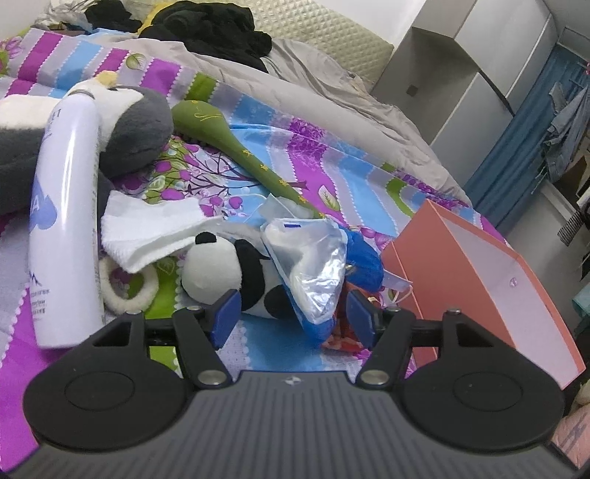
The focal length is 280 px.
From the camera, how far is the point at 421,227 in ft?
1.16

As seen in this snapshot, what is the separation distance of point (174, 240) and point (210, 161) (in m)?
0.21

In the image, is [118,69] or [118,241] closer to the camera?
[118,241]

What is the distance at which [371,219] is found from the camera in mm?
487

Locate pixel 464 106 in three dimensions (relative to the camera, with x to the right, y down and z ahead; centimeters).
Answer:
(124.4, -91.1, 157.3)

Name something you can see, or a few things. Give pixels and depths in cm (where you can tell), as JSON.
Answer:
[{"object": "folded cloth", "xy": [151, 230]}, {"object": "plastic bag", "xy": [310, 258], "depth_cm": 19.4}, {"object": "ring", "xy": [127, 284]}, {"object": "bedspread", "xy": [280, 154], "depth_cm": 50.0}, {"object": "panda toy", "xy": [221, 269], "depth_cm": 21.4}, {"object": "spray bottle", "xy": [65, 217], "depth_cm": 14.1}]

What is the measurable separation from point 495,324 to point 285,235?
216mm

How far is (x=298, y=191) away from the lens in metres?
0.43

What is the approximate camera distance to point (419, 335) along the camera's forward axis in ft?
0.29

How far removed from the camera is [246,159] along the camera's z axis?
0.40m

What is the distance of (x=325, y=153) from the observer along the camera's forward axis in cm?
55.0

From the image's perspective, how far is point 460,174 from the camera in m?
2.08

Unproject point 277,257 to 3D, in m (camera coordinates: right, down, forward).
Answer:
(-0.013, 0.020, 0.206)

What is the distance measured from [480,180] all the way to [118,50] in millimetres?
2664

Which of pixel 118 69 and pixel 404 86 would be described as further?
pixel 404 86

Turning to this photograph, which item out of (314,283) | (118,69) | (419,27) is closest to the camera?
(314,283)

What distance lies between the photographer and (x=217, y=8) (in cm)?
68.8

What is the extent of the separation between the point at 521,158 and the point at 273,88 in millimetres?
2297
